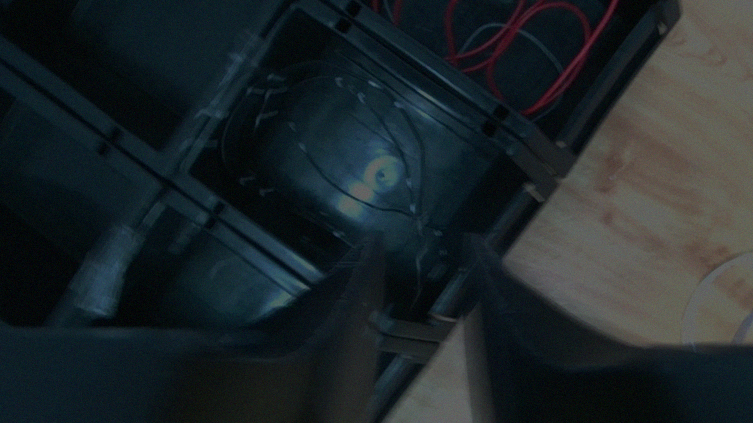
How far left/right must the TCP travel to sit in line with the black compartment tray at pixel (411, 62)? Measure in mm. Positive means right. -7
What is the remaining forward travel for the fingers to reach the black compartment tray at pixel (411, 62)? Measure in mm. 122
